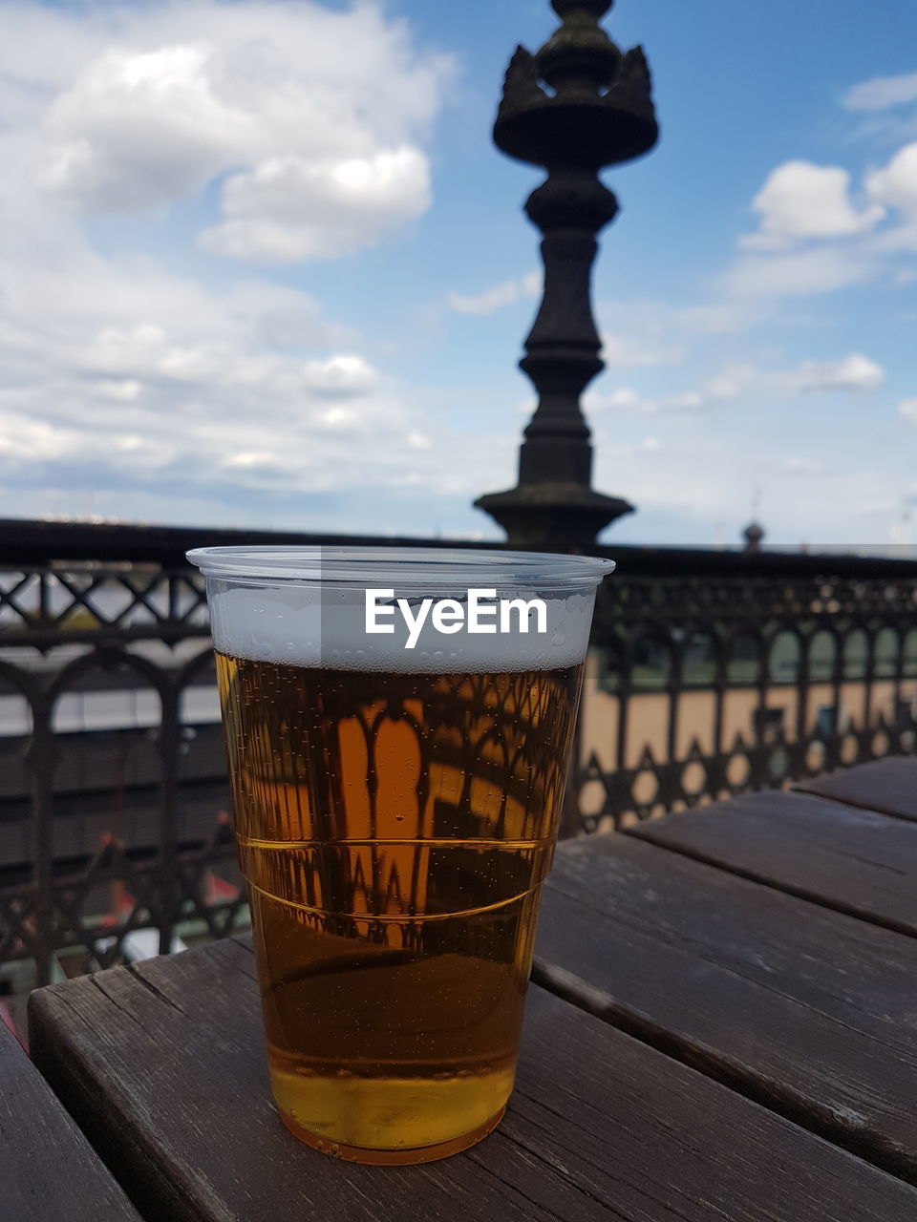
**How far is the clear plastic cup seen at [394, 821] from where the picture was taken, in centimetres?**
27.2 cm

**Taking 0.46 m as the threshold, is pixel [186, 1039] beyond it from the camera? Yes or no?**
no

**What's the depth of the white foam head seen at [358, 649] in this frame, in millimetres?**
268 mm

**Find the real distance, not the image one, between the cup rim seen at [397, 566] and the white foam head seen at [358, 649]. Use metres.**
0.024 m

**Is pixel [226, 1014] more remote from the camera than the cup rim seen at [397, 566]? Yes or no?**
yes

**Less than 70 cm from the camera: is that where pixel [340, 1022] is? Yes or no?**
yes

